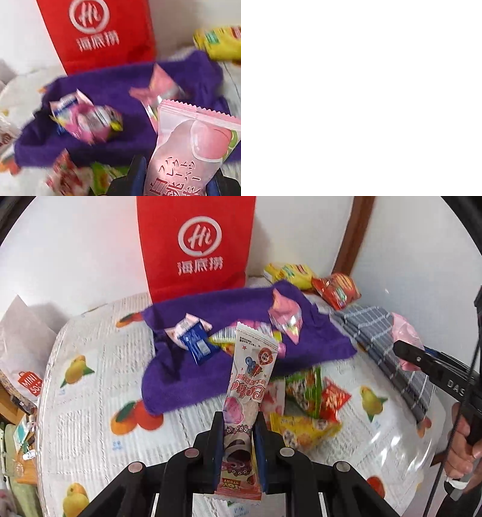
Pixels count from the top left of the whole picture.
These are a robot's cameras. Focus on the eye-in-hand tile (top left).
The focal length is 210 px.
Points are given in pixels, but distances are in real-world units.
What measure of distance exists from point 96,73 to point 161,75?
0.162 meters

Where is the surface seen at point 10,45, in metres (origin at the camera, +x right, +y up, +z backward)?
(-0.380, 0.173, -0.615)

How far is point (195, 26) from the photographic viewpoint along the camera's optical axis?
1.644 ft

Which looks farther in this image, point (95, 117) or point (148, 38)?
point (148, 38)

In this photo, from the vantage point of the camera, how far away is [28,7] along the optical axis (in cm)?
52.4

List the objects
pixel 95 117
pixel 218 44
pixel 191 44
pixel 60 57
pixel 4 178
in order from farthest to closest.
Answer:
pixel 191 44 → pixel 60 57 → pixel 218 44 → pixel 4 178 → pixel 95 117

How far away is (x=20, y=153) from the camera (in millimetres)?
326

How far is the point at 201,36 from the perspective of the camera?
43.6 cm

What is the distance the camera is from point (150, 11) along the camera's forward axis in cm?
49.7

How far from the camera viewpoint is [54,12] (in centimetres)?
41.2

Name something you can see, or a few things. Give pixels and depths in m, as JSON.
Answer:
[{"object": "pink peach-print packet", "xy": [191, 164], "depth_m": 0.090}]

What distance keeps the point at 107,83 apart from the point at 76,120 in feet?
0.546

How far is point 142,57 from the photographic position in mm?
458

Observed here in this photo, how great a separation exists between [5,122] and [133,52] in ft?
1.034

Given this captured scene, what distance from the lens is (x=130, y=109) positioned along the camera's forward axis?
36.9 centimetres

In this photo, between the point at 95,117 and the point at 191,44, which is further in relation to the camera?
the point at 191,44

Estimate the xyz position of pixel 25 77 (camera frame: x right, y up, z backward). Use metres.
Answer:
(-0.320, 0.069, -0.643)

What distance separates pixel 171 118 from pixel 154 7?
0.464m
